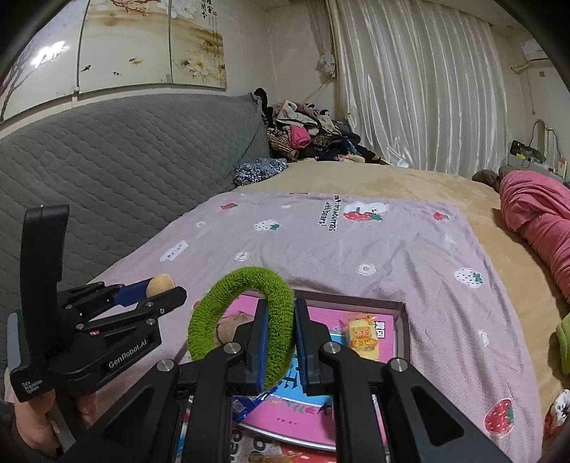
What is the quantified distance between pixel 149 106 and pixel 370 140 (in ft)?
6.709

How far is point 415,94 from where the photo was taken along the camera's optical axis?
1.555 m

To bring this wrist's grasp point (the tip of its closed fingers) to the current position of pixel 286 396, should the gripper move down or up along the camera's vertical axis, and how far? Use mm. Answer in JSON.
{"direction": "down", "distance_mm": 150}

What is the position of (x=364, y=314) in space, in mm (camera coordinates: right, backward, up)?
(131, -324, -105)

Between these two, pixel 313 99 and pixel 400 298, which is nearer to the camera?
pixel 400 298

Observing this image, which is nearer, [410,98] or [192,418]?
[192,418]

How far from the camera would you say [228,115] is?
1145 millimetres

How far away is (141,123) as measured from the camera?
0.630 metres

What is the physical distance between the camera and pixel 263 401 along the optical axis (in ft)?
0.746

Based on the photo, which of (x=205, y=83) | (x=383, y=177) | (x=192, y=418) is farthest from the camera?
(x=205, y=83)

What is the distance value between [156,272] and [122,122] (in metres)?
0.609

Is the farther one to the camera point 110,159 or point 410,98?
point 410,98

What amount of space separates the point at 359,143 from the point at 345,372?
93.80 inches

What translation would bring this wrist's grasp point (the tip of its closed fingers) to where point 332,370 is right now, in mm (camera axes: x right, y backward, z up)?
(16, 62, -6)

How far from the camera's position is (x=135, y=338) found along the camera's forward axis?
10.6 centimetres

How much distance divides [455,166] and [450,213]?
2.037 m

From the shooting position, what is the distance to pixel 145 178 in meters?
0.682

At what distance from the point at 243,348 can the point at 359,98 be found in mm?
2522

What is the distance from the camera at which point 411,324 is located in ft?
0.934

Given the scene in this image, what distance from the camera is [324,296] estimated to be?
347mm

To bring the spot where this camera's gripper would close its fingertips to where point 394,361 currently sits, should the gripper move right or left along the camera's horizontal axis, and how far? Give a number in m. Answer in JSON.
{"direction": "right", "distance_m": 0.038}

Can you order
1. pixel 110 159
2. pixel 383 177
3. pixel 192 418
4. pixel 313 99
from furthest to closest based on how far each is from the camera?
pixel 313 99 > pixel 383 177 > pixel 110 159 > pixel 192 418

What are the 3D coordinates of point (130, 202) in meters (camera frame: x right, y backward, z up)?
(-0.544, -0.630, 0.168)

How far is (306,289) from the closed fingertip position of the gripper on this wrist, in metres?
0.257

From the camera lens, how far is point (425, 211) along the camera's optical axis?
600 mm

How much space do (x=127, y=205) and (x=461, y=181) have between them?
5.527 feet

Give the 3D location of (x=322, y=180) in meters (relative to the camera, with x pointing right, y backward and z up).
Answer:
(0.195, -1.027, 0.337)
